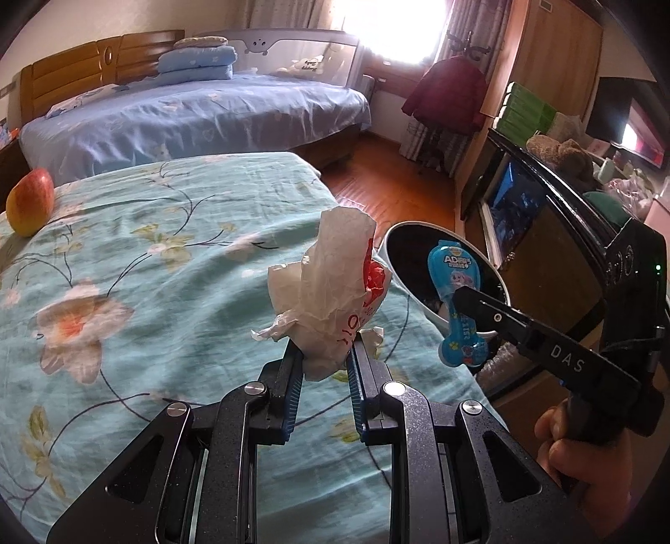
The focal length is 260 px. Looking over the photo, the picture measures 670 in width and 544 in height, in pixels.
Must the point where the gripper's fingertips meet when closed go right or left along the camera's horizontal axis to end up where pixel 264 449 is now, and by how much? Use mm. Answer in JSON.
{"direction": "left", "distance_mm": 32}

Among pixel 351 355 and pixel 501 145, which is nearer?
pixel 351 355

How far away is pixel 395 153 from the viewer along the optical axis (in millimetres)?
2164

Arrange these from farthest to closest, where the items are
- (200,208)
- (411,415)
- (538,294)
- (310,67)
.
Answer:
(310,67) → (538,294) → (200,208) → (411,415)

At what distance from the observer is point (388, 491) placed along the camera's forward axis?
110mm

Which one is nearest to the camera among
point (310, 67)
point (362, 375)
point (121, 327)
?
point (362, 375)

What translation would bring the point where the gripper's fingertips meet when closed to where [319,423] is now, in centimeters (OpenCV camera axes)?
(-0.1, 5.5, 0.7)

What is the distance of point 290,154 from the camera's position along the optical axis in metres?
0.405

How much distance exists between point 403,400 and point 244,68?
2.531 m

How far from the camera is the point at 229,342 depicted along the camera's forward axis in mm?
164

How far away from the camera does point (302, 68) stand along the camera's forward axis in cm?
147.3

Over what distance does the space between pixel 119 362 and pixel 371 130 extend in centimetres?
275.6

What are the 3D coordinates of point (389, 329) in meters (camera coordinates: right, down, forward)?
(0.052, 0.042, 0.193)

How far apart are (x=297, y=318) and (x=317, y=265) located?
2.3 cm

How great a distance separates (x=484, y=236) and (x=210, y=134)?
3.090ft

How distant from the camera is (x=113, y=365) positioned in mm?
127

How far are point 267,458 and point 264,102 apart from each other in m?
0.873

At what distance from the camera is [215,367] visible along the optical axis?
149 millimetres

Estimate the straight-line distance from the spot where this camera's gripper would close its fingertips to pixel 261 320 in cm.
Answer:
6.8

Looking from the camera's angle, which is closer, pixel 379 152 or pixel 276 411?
pixel 276 411

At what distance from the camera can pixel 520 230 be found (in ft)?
1.939

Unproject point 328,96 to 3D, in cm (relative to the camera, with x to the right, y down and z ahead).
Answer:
(3.0, -88.5, 105.9)

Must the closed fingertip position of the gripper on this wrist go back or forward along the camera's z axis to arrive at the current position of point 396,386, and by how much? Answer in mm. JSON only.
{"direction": "back", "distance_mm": 52}

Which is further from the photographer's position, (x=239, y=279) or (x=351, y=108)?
(x=351, y=108)

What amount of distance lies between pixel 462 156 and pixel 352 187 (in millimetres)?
1195

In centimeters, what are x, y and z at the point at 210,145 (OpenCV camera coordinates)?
(-27.8, -32.4, 54.5)

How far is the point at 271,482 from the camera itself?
0.107 metres
